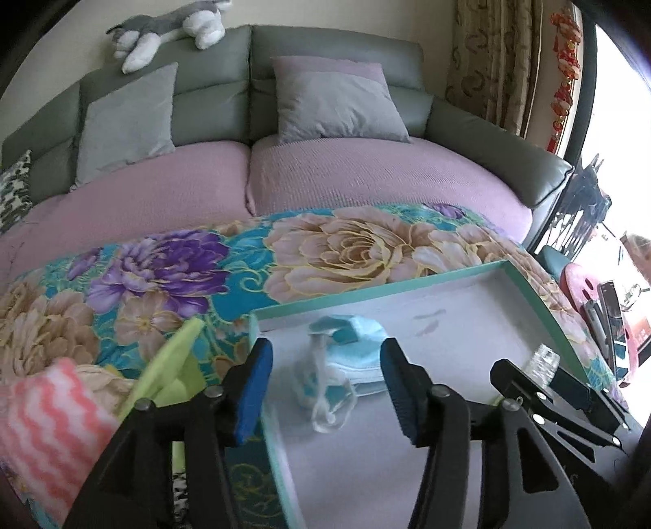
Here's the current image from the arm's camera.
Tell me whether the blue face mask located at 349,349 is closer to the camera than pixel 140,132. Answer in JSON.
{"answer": true}

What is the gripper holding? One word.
Nothing

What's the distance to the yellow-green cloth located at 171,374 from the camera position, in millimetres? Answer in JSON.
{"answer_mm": 144}

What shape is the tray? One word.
Rectangular

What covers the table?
A floral tablecloth

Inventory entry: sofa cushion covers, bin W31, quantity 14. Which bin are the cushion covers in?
Bin W31

